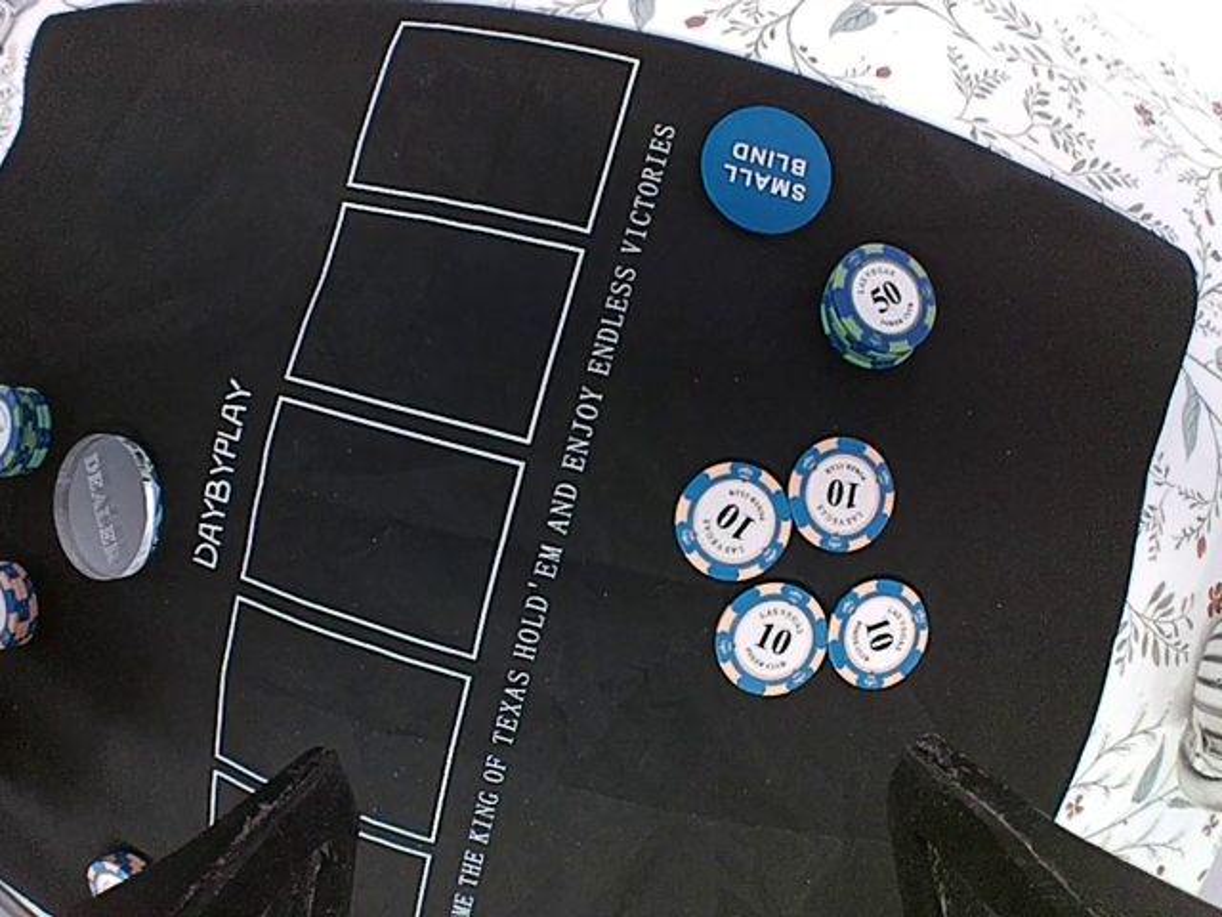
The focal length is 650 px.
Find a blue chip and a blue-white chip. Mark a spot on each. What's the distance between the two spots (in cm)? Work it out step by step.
Blue chip: at (766, 167), depth: about 21.6 cm
Blue-white chip: at (732, 514), depth: about 21.6 cm
Offset across the image: about 12.5 cm
Depth offset = 21.6 - 21.6 = 0.0 cm
Total distance = sqrt(offset across the image^2 + depth offset^2) = sqrt(12.5^2 + 0.0^2) = 12.5 cm
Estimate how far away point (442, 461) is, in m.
0.22
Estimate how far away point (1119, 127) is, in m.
0.24
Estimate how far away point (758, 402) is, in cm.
22.0
